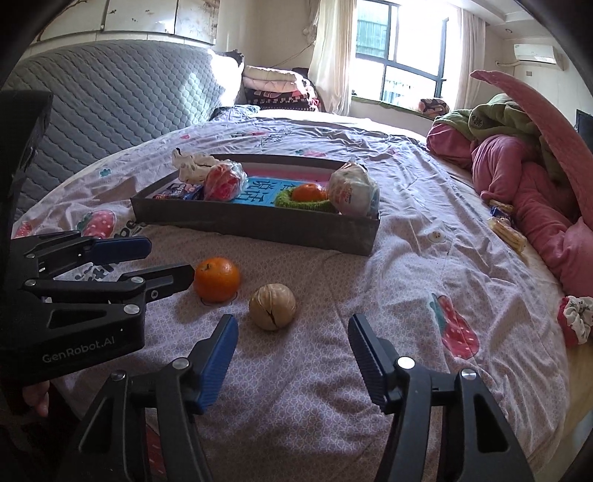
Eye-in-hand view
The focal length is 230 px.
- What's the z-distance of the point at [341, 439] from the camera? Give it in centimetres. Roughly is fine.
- It's roughly 9cm from the lens.
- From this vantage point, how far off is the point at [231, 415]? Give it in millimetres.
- The camera is 102mm from the point at [231, 415].
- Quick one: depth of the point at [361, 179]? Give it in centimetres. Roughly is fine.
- The depth is 19cm.
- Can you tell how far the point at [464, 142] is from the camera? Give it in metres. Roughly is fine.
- Around 0.64m.
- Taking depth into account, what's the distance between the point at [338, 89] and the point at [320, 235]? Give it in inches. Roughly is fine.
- Roughly 106in.
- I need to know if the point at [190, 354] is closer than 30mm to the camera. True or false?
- false
